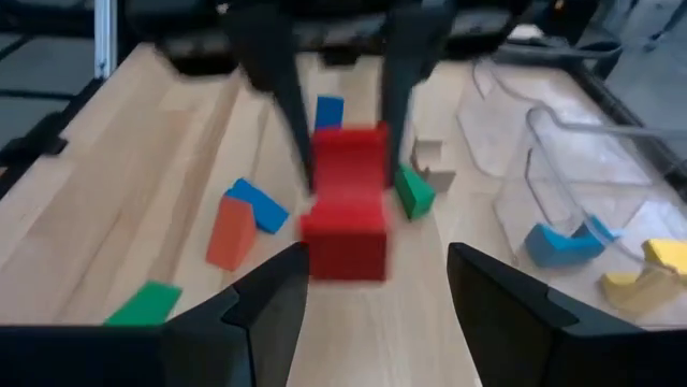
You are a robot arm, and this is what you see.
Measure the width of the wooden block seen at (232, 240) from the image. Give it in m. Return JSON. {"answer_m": 0.034}
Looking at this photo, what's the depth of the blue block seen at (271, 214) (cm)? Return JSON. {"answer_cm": 32.9}
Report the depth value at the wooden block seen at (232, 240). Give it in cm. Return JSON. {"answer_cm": 29.5}
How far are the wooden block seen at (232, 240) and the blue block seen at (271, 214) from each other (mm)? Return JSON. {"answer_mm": 47}
